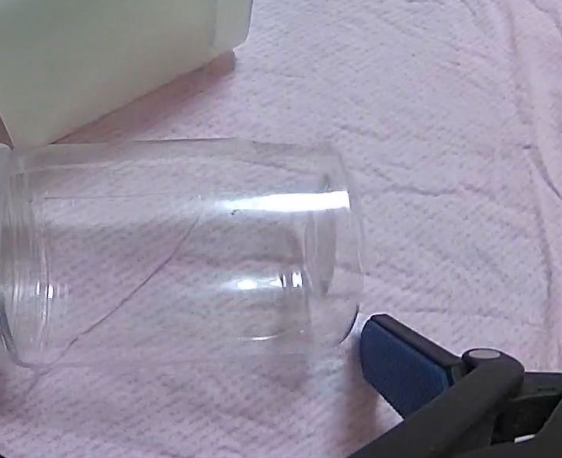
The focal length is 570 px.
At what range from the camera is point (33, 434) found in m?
0.131

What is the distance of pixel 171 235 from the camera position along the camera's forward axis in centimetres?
11.7

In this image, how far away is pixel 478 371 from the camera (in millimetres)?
92

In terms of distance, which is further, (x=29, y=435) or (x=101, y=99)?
(x=101, y=99)

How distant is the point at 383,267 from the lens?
167 millimetres

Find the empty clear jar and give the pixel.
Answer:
(141,256)

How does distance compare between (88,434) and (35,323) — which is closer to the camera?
(35,323)

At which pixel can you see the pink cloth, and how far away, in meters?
(505,22), 0.216 meters

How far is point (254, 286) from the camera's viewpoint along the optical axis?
0.119 meters

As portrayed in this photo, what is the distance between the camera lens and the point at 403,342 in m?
0.121

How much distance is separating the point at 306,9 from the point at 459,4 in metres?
0.067

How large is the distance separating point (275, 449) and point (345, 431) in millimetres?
19

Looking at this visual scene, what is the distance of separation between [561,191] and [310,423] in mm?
118

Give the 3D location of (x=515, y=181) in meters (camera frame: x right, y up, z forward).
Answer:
(0.081, 0.015, 0.187)

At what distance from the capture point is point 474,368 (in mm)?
93

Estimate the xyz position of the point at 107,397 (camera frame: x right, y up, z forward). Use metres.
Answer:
(-0.043, -0.044, 0.139)

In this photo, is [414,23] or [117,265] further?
[414,23]

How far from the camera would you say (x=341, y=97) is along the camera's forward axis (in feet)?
0.615

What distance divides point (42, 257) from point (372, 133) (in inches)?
4.52
